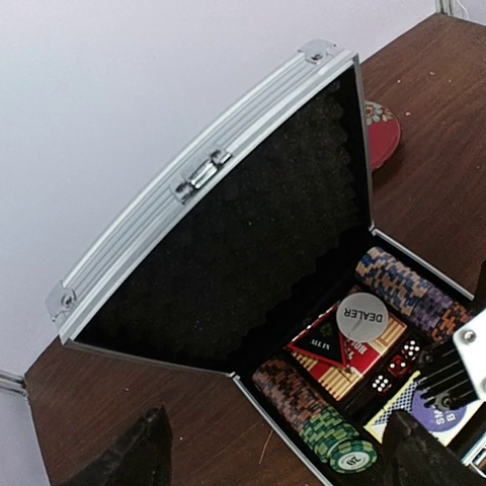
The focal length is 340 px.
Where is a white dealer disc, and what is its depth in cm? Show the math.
Pixel: (361, 314)
Opposite edges: (336, 317), (388, 317)
Span in pixels = 388 - 336 = 52 px
True span ~ 4.7 cm
Distance from the camera = focal length * true span / span in pixels = 340 * 4.7 / 52 = 30.7 cm
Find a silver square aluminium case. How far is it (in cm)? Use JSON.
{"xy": [222, 146], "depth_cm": 14.7}
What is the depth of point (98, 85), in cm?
34.9
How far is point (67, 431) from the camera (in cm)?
40.0
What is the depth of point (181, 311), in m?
0.211
